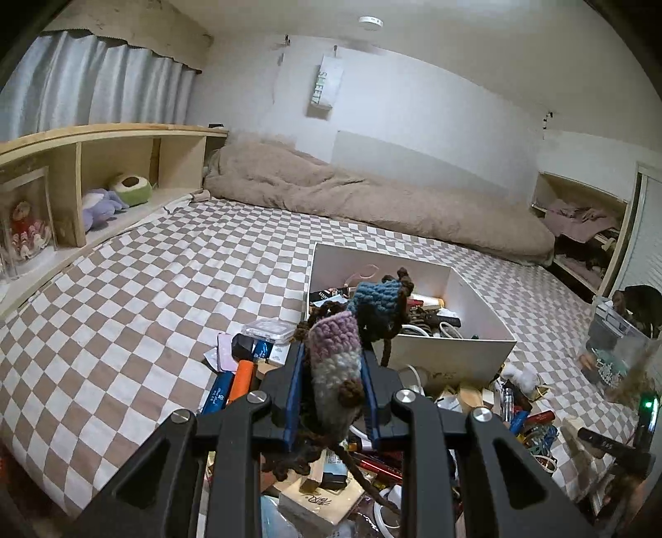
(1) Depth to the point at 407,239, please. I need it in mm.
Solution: It's 1012 mm away.
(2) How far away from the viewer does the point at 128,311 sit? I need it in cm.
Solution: Somewhere near 32 cm.
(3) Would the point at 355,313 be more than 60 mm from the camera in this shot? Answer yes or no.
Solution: Yes
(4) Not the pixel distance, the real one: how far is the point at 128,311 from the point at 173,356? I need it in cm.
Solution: approx 13 cm
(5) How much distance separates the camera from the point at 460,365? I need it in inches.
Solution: Estimated at 12 in.
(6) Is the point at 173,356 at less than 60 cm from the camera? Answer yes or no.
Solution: Yes
